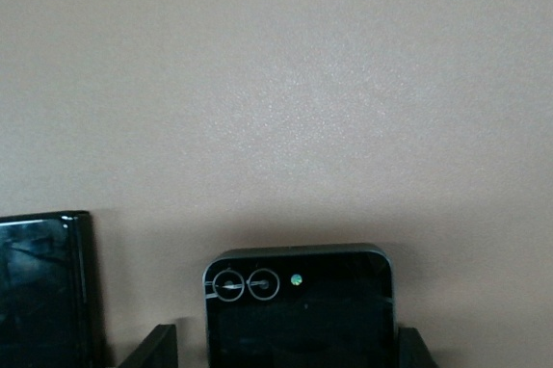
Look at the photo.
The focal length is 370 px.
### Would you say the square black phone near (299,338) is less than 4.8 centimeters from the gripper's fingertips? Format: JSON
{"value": true}

